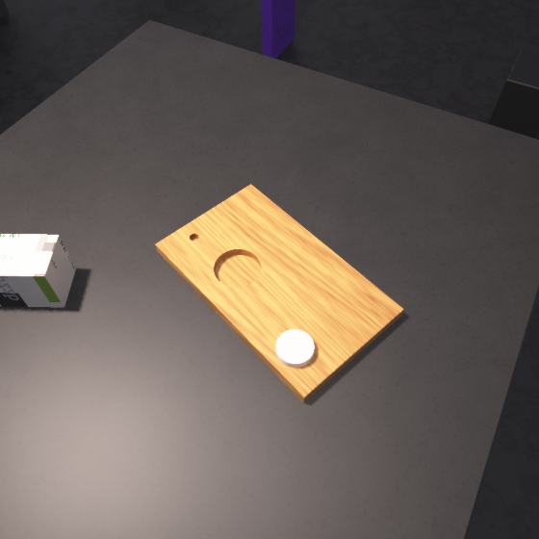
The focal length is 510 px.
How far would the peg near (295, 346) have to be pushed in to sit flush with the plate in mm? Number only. 7
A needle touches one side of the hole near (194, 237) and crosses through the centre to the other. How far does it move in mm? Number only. 9
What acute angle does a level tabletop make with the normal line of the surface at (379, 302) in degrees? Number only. 90
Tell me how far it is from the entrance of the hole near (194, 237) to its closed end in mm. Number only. 7
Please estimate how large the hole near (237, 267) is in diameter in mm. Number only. 44
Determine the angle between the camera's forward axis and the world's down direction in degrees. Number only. 36
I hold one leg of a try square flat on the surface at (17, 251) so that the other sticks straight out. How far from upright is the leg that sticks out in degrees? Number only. 0
